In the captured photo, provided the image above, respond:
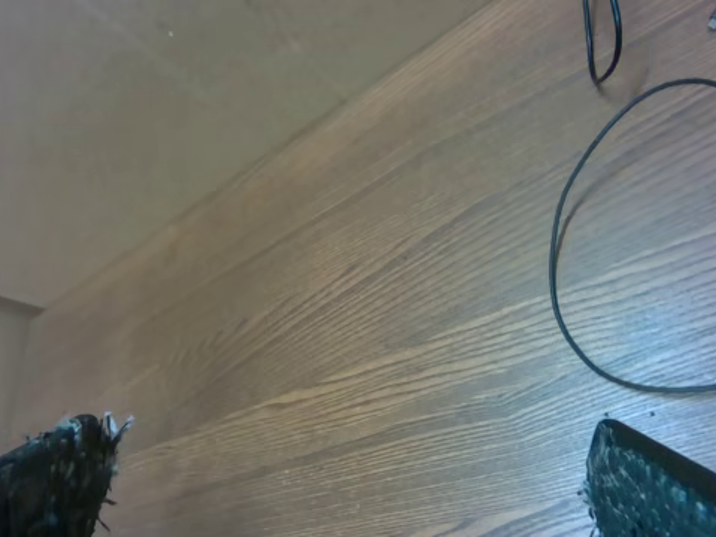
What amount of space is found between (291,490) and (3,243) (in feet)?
2.284

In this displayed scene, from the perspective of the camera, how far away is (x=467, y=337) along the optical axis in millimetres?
460

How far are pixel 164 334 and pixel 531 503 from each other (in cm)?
57.5

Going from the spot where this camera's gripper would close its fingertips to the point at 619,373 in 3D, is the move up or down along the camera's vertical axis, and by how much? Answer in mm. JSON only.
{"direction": "down", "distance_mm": 48}

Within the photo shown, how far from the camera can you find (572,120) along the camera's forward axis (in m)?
0.472

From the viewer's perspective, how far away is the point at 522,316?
43.6 centimetres

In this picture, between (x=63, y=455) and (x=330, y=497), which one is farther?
(x=330, y=497)

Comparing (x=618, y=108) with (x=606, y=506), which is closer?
(x=606, y=506)

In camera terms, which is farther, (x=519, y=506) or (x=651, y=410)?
(x=519, y=506)

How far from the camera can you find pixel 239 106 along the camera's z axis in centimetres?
66.6

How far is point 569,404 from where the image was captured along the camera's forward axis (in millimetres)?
391

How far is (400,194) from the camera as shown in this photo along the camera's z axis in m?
0.568

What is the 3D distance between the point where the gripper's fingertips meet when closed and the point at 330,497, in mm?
440

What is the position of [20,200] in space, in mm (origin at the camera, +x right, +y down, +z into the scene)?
(-533, -107, 755)

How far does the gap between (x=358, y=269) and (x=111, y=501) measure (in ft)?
1.645

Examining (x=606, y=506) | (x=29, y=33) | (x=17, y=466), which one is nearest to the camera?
(x=17, y=466)

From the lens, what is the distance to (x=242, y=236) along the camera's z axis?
71.8 centimetres

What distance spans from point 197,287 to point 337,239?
0.878ft

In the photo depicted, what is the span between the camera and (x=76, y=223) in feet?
2.679

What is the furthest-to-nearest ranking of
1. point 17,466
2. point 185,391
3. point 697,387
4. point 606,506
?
point 185,391 > point 697,387 > point 606,506 > point 17,466

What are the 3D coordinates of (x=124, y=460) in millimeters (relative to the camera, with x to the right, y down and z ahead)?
(-341, 279, 701)

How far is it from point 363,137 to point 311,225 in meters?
0.134

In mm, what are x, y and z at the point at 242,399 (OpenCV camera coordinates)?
(-144, 163, 605)

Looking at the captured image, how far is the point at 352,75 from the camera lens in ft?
2.131

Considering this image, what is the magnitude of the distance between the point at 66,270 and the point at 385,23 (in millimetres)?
750

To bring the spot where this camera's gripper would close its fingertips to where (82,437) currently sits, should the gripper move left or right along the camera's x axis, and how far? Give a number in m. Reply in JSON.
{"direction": "left", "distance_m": 0.048}

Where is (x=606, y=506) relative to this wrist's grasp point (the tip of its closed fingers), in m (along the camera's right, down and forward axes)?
(0.047, 0.010, -0.005)
